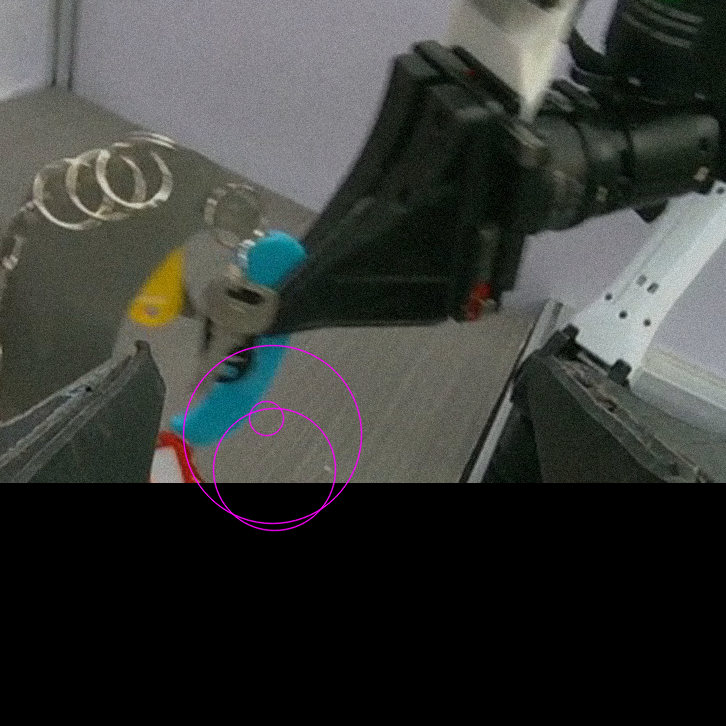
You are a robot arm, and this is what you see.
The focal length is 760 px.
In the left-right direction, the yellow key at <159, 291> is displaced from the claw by 7.3 cm to the left.
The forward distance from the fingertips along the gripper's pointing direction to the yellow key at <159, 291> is 9.8 cm.
